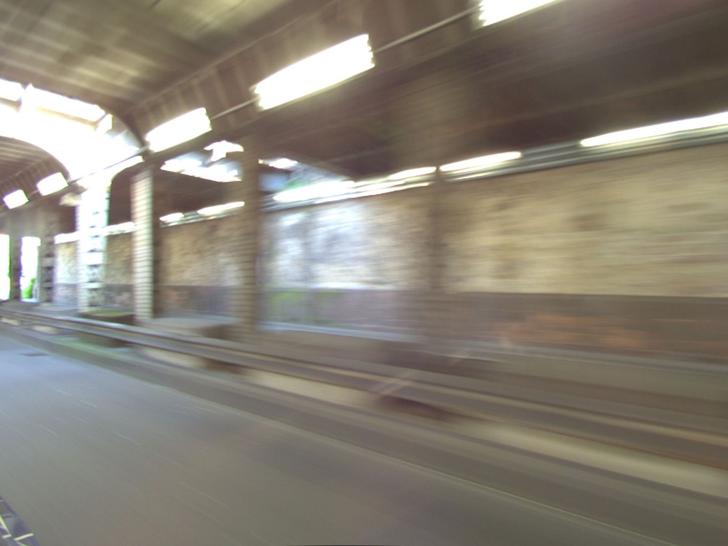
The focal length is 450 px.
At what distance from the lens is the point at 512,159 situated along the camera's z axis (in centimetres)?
1043

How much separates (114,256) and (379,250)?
59.8 ft

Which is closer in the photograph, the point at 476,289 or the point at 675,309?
the point at 675,309

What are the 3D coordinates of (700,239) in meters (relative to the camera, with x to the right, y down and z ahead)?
(6.11, -0.60, 8.50)

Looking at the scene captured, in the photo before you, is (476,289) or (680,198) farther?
(476,289)

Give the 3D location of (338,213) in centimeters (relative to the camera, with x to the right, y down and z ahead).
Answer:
(-81, -181, 1402)

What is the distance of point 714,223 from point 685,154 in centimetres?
134

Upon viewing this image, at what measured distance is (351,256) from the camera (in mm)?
13750

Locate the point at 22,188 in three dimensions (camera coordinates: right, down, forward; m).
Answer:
(-10.49, -2.53, 13.52)

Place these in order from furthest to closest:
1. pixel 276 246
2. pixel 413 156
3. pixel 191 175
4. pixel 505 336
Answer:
pixel 276 246, pixel 191 175, pixel 505 336, pixel 413 156

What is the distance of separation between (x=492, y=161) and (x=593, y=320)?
13.4 feet

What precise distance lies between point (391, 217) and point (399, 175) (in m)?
1.16

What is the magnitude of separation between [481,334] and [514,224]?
8.51 feet

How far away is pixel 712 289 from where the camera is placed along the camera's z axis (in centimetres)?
831

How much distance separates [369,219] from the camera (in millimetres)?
13292

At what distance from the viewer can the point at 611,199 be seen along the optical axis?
369 inches

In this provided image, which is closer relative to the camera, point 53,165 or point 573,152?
point 573,152

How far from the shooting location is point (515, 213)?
1062cm

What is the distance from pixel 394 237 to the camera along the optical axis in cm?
1271

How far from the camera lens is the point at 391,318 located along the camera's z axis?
1257cm

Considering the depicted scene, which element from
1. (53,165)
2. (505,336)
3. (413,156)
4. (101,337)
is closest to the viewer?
(413,156)

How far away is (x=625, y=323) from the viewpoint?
9.10 m

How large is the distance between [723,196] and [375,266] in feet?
25.7
